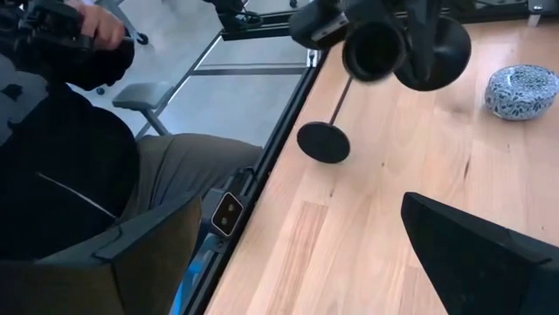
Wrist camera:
distance from fingertips to the small round patterned bowl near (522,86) (mm):
333
